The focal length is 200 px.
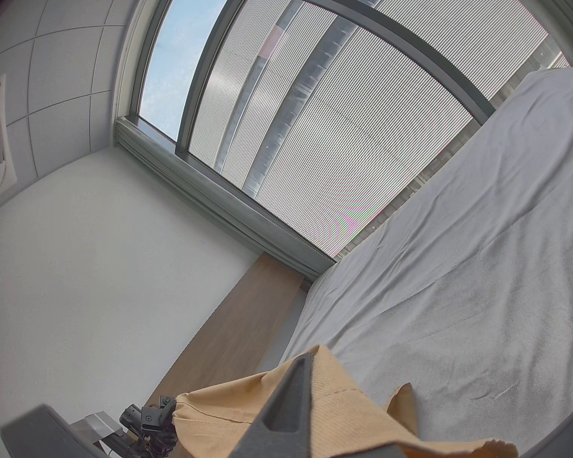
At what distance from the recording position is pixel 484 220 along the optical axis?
0.353 m

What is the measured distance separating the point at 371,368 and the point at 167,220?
64.66 inches

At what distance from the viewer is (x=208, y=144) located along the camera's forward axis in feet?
5.096

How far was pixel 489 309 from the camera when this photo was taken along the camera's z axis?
221 mm

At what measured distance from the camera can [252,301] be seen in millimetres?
1253

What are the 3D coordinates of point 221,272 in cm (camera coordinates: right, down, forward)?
(-47.2, 30.2, 137.7)

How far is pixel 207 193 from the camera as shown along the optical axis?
149.4 centimetres

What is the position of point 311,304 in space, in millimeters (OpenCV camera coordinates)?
(154, 486, 1205)

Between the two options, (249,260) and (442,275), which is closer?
(442,275)

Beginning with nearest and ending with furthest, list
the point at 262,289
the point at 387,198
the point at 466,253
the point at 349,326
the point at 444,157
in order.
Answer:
the point at 466,253 → the point at 349,326 → the point at 444,157 → the point at 387,198 → the point at 262,289

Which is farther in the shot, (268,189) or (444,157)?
(268,189)

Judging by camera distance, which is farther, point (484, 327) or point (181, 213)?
point (181, 213)

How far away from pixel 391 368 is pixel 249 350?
89.6cm

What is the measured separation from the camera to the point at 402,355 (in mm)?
343

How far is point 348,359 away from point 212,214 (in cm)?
144.3

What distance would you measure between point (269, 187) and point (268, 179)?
5.5cm

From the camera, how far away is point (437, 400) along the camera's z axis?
19.7 centimetres

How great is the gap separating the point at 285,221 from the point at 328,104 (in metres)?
0.879

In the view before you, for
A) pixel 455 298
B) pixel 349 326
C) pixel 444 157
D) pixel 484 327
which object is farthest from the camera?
pixel 444 157

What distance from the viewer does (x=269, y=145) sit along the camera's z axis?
4.346ft

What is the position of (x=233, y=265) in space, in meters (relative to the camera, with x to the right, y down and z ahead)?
(-0.401, 0.267, 1.470)

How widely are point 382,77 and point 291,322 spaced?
1586mm

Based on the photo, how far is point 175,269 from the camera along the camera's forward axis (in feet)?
4.042
